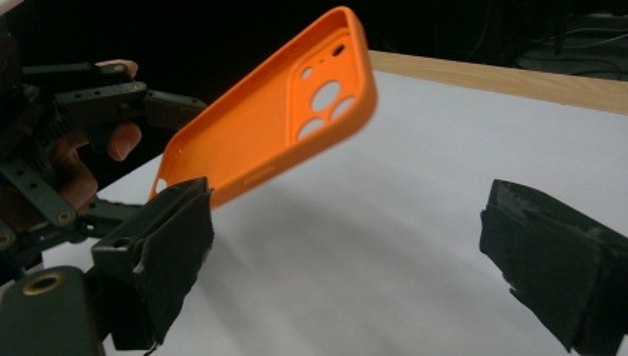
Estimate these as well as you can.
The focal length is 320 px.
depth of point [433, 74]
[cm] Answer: About 47.3 centimetres
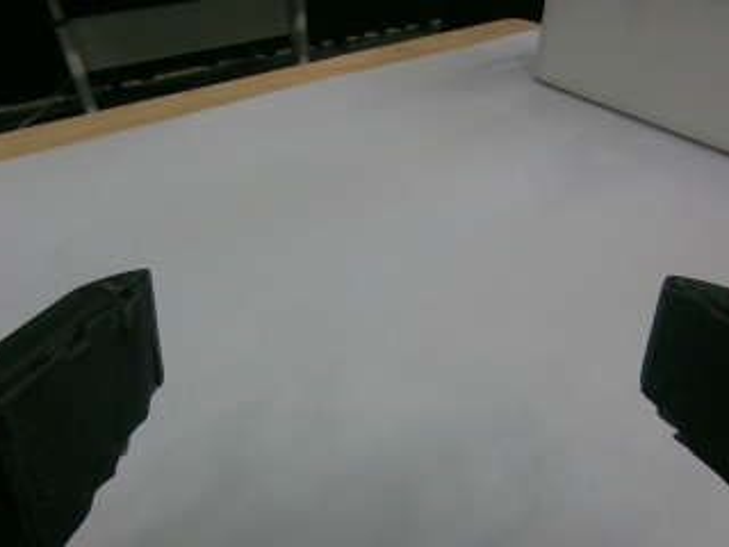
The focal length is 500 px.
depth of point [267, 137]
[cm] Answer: About 35.8 centimetres
